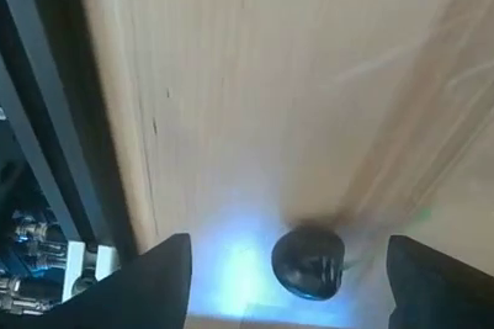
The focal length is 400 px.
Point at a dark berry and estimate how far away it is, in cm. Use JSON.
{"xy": [308, 263], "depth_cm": 12.4}
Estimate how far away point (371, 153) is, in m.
0.104
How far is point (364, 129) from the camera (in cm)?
9.8
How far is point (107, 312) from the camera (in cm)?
6.1
